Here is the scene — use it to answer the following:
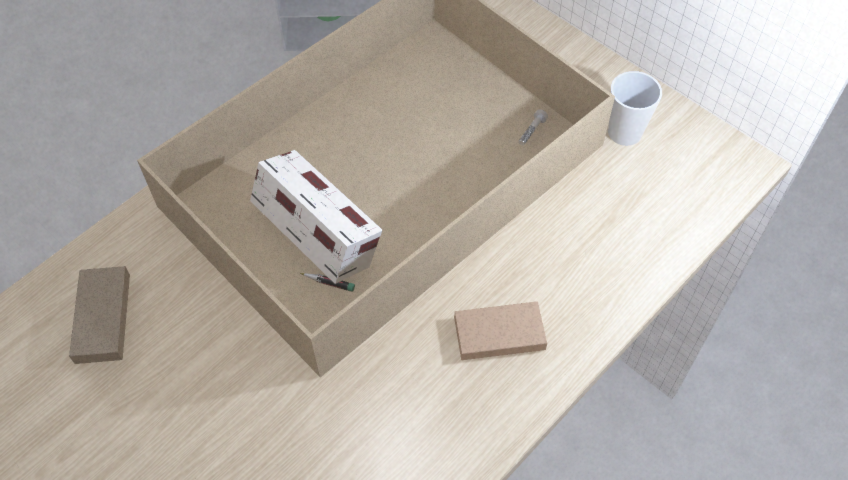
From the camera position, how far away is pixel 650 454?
7.335ft

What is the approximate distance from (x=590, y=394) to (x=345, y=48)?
116.3cm

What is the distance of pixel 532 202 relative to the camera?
1478mm

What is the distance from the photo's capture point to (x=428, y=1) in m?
1.642

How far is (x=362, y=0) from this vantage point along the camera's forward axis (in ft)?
9.347

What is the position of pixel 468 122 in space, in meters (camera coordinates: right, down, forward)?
(0.074, -0.195, 1.564)

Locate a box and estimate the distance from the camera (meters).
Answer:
[500, 330], 1.336 meters

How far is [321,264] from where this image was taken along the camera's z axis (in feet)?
4.514

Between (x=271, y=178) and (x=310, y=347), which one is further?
(x=271, y=178)

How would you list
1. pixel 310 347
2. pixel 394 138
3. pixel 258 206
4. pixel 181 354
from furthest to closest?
pixel 394 138 > pixel 258 206 > pixel 181 354 > pixel 310 347

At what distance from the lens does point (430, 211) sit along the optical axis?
1469mm

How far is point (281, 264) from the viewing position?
1419mm

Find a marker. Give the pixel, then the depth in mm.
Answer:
(329, 282), 1389 mm

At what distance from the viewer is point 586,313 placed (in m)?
1.374

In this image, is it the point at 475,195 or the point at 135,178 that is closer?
the point at 475,195

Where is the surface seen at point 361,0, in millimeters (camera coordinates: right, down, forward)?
(-189, -723, 2849)

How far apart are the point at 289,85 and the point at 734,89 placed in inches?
27.97

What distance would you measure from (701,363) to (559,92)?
3.608 ft

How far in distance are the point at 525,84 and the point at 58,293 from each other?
0.815 metres
